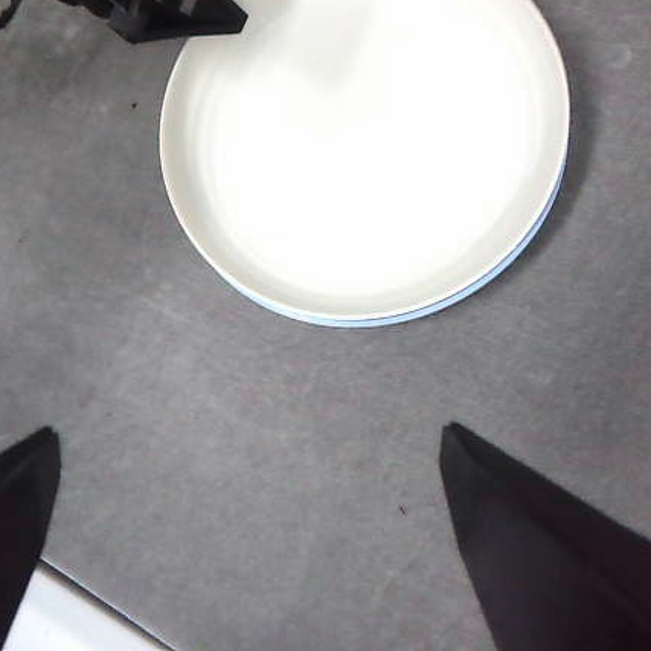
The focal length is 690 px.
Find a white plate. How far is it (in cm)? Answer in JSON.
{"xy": [365, 147], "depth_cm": 37.9}
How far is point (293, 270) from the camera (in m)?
0.36
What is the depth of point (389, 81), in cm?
38.6
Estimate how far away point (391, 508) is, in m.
0.33
